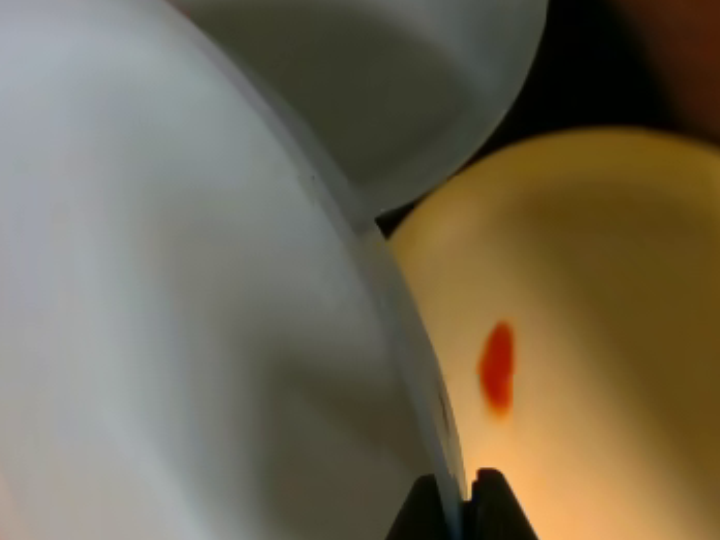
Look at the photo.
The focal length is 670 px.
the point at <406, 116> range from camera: 24 centimetres
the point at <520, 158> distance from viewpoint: 23 centimetres
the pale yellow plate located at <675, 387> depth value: 23 centimetres
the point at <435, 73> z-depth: 24 centimetres
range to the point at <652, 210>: 23 centimetres
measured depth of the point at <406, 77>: 24 centimetres
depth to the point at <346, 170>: 23 centimetres
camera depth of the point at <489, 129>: 23 centimetres
